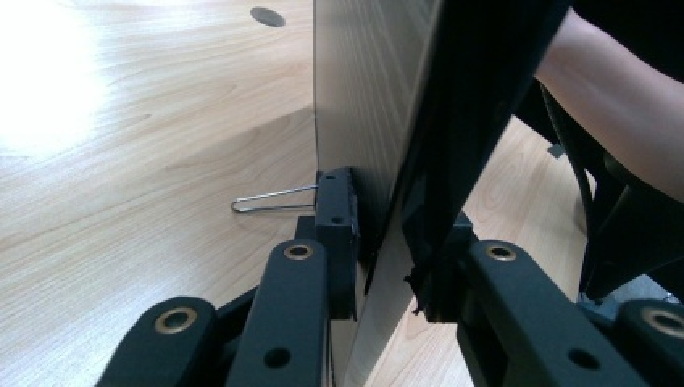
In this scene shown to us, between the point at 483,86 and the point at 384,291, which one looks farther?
the point at 384,291

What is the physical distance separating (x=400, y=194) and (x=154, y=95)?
324mm

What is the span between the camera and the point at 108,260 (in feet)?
0.72

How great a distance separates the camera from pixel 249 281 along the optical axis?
24.5 centimetres

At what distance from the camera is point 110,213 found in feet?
0.78

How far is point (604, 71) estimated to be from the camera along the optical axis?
11.89 inches

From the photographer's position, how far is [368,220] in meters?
0.09

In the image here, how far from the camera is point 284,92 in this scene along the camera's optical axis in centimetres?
39.3

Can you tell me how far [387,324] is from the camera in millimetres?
99

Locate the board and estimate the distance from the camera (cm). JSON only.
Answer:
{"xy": [370, 121], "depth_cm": 8.5}

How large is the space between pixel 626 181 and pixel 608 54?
0.16m

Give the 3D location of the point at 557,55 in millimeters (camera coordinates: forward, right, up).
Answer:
(304, 190, 120)

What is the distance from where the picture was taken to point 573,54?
0.30m

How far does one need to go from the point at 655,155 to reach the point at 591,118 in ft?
0.22

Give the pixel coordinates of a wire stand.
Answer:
(270, 199)

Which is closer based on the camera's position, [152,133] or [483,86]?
[483,86]

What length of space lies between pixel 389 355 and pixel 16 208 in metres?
0.26

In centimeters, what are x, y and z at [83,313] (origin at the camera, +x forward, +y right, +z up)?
(19.7, -14.6, -6.9)
